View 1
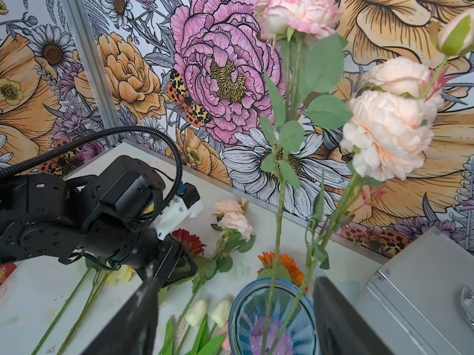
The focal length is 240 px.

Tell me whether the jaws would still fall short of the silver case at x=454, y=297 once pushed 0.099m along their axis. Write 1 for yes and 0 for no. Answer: 1
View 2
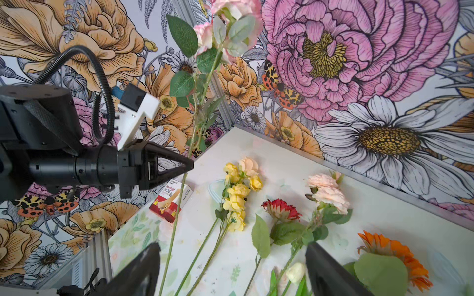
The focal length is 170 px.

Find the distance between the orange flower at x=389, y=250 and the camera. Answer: Depth: 0.299m.
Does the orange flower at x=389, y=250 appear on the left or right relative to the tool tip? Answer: From what I can see, right.
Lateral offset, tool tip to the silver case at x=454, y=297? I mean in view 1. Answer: About 0.305m to the right, I think.
